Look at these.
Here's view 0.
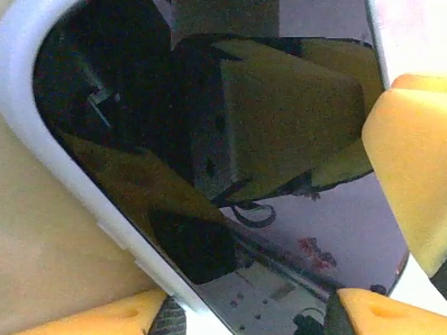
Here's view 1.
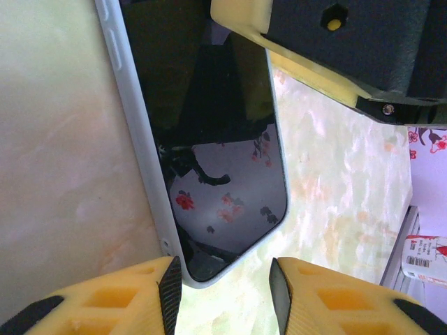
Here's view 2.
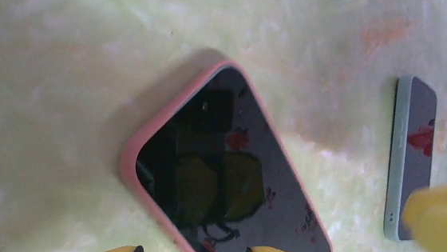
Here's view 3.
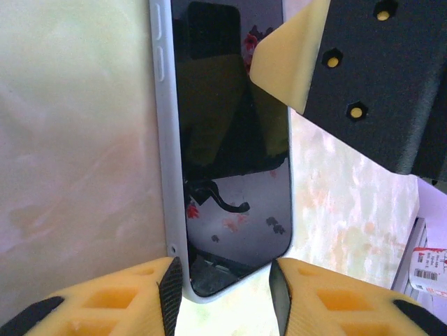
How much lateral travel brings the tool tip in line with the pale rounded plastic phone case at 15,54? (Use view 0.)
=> 31 mm to the left
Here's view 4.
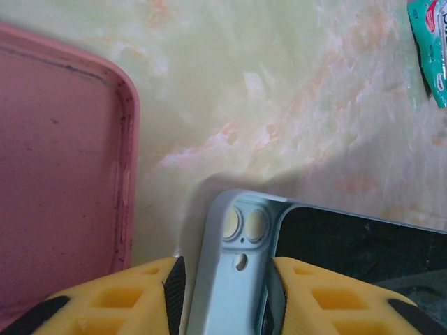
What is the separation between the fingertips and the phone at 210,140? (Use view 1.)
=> 41 mm
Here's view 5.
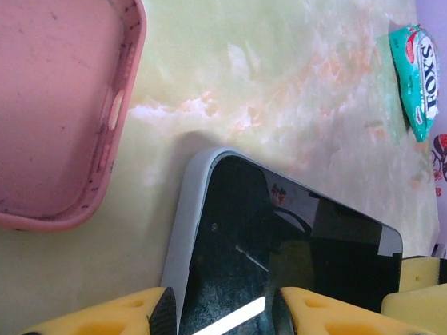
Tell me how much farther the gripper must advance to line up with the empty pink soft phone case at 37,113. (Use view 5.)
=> 6 mm
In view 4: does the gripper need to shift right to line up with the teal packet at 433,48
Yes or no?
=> yes
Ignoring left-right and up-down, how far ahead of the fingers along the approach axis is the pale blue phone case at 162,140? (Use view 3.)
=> 20 mm
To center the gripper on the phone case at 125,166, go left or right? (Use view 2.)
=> left
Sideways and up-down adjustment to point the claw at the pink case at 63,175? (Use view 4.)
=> 48 mm to the left and 32 mm up
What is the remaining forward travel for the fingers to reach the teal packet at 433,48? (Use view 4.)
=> 291 mm
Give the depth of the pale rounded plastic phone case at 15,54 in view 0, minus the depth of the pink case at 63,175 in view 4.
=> -23 mm
